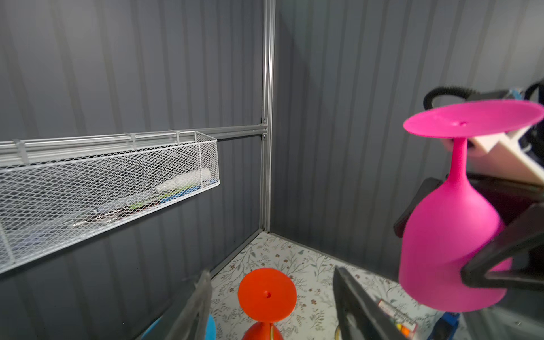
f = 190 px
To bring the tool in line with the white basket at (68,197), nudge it left.
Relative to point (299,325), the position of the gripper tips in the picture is higher.
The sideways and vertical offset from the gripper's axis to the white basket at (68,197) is 290 mm to the left and 67 mm down.
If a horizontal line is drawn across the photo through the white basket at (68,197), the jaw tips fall below it.
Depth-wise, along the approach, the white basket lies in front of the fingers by 170 mm.
